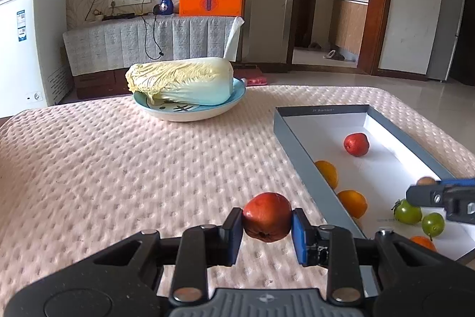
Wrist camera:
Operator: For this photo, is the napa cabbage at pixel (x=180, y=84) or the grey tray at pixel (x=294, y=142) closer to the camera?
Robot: The grey tray
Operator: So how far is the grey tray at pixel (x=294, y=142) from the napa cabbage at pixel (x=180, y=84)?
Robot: ~22.5 centimetres
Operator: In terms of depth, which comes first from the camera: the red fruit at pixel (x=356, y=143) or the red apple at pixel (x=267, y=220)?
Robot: The red apple
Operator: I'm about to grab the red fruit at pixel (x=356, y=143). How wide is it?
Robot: ~3.6 centimetres
